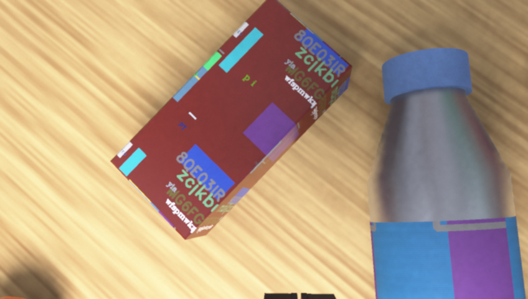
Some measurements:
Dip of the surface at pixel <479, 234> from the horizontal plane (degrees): 15 degrees
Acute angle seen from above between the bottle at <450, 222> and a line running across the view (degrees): 87 degrees
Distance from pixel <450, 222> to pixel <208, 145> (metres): 0.084 m
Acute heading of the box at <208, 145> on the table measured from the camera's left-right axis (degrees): 46 degrees
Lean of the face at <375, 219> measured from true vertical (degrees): 15 degrees
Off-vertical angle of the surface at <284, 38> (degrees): 90 degrees
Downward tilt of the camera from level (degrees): 80 degrees
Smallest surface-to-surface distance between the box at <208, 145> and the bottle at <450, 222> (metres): 0.011 m
